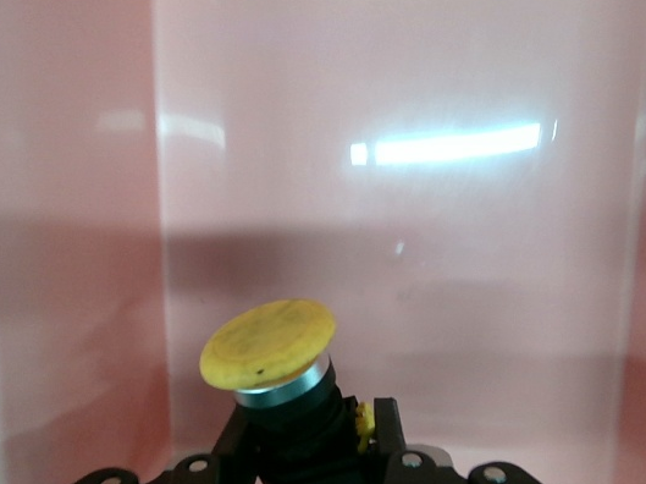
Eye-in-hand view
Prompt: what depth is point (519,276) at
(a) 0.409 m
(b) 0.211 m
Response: b

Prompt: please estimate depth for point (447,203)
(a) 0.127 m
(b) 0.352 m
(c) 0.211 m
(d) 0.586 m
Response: c

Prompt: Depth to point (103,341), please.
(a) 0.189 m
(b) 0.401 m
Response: a

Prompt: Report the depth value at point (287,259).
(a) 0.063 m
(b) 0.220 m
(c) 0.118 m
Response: b

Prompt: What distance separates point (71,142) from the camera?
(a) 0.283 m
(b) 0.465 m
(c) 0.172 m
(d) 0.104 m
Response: c

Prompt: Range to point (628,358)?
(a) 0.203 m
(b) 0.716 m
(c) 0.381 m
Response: a

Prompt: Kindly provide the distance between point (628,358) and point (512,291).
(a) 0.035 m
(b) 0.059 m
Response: b

